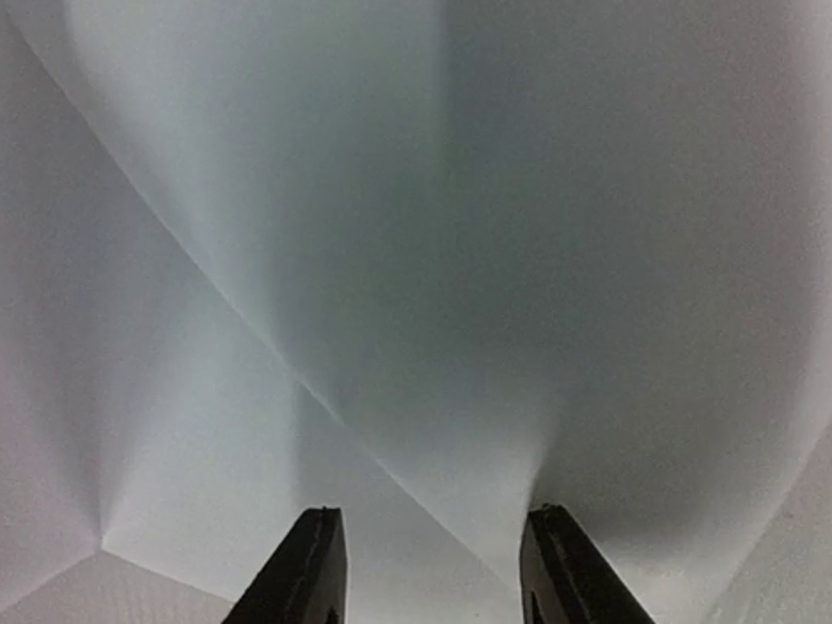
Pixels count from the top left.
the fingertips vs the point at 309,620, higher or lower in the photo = higher
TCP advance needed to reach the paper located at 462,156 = 49 millimeters
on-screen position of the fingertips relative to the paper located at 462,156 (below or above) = below
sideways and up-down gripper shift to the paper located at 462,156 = 4 millimeters to the right, 48 millimeters up
